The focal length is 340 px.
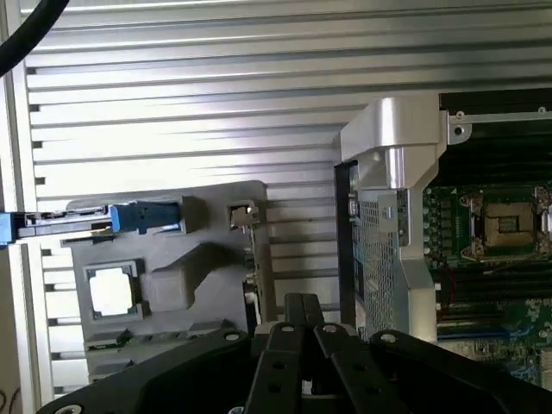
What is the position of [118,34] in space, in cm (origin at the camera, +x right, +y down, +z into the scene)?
(-16.9, -19.0, 36.1)

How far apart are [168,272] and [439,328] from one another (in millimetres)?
294

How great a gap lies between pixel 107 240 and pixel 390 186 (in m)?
0.296

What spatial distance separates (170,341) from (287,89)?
29.6cm

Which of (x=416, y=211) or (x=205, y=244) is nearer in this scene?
(x=416, y=211)

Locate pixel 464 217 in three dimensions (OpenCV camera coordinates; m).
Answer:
(0.199, 0.007, 0.355)

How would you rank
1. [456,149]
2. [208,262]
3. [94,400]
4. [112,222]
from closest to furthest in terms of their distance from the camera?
[94,400], [112,222], [208,262], [456,149]

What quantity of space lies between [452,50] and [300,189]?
0.718 feet

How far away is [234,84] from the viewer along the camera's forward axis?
0.362 metres

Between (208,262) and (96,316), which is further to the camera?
(96,316)

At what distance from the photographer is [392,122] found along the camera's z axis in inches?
7.96

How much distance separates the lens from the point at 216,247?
364 millimetres

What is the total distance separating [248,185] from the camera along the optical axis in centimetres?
36.4

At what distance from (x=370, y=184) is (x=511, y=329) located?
25.2 centimetres

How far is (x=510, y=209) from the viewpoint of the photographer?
35.5 cm

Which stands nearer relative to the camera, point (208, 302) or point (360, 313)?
point (360, 313)

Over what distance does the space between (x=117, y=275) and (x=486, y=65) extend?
449mm

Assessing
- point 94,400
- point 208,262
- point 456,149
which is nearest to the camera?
point 94,400

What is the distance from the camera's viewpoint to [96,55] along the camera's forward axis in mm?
363

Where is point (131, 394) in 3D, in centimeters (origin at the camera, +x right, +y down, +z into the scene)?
(-3.3, 4.1, 7.6)

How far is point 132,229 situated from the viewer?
220mm

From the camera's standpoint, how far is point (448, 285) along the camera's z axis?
358 mm

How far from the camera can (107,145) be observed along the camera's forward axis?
0.366 metres
